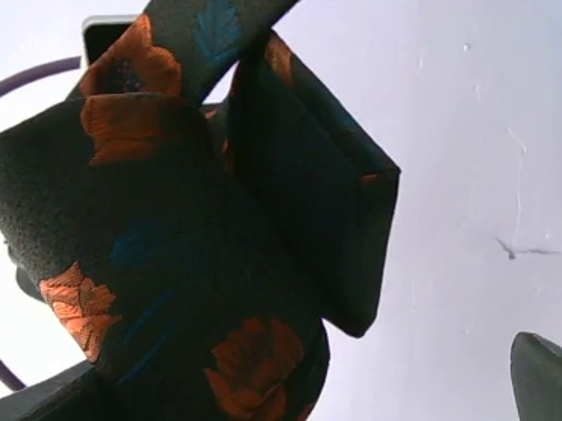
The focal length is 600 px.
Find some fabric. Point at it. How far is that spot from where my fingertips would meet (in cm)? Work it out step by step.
Where the fingertips would meet: at (334, 343), depth ≈ 14.9 cm
Fabric: at (193, 235), depth ≈ 12.5 cm
Ahead = object depth - fingertip depth = 12.5 - 14.9 = -2.4 cm
Right of the fingertips ≈ -2.9 cm
Down from the fingertips ≈ -2.6 cm
Distance = sqrt(ahead^2 + right^2 + down^2) = sqrt((-2.4)^2 + (-2.9)^2 + (-2.6)^2) = 4.6 cm
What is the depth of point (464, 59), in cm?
74.5
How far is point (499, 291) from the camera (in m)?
0.775
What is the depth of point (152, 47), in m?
0.138
